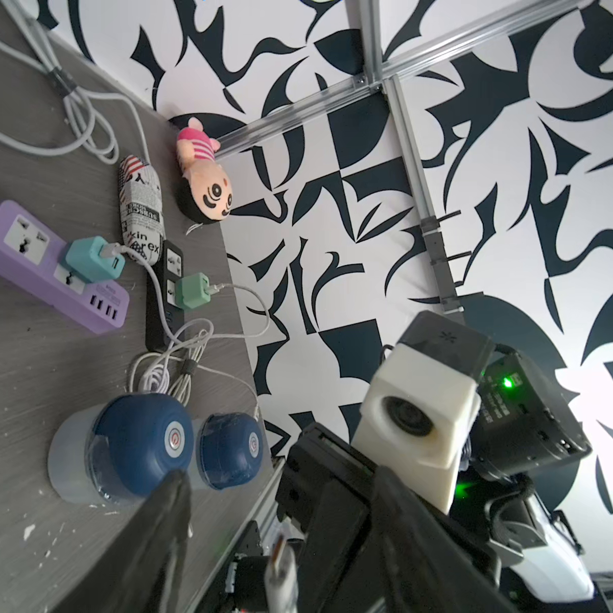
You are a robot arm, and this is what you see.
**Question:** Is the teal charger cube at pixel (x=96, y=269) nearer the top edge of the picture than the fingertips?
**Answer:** yes

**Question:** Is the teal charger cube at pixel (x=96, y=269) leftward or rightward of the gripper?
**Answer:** left

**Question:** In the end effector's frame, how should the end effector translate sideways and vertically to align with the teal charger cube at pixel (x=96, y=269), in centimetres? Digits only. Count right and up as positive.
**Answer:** -17.5, -4.4

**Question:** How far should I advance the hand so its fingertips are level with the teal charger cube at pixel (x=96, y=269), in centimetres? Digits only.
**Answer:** 25.1

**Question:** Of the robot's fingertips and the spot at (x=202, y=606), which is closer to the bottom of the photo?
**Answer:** the spot at (x=202, y=606)

